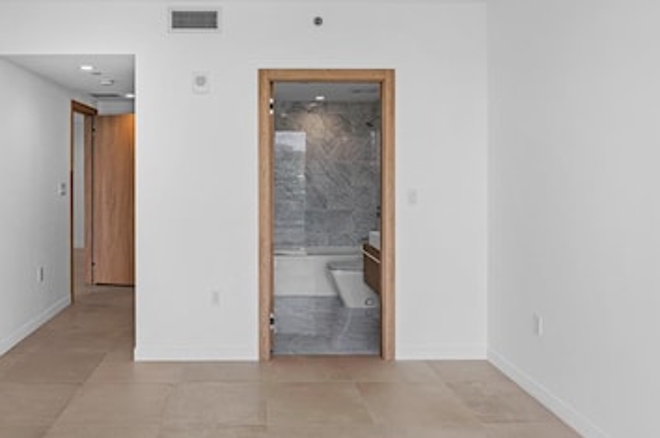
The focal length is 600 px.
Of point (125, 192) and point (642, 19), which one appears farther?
point (125, 192)

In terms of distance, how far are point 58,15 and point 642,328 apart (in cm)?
401

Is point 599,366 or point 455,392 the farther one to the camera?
point 455,392

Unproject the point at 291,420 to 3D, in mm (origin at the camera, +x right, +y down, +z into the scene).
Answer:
(-228, 1102, 3440)

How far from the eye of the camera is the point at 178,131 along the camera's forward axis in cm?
429

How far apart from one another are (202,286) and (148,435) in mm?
1396

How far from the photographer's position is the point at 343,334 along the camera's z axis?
5347 millimetres

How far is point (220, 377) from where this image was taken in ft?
13.4

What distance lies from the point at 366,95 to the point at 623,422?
515 centimetres

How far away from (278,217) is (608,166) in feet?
17.0

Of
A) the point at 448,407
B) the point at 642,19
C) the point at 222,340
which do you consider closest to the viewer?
the point at 642,19

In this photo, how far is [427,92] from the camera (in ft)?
14.8

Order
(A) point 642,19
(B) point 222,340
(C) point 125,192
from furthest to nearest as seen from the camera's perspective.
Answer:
(C) point 125,192
(B) point 222,340
(A) point 642,19

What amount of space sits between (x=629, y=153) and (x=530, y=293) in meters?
1.30

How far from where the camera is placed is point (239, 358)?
445 centimetres

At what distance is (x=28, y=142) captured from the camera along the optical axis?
15.6 feet

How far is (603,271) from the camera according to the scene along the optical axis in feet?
10.5

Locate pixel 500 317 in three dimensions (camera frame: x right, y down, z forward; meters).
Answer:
(1.16, 0.67, 4.48)

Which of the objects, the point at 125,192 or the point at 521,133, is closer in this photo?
the point at 521,133

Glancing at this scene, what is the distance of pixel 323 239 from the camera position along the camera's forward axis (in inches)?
316

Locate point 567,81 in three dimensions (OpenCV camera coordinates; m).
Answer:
(1.28, -0.76, 3.45)

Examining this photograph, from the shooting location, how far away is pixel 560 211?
3.59 metres

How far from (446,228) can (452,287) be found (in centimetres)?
44
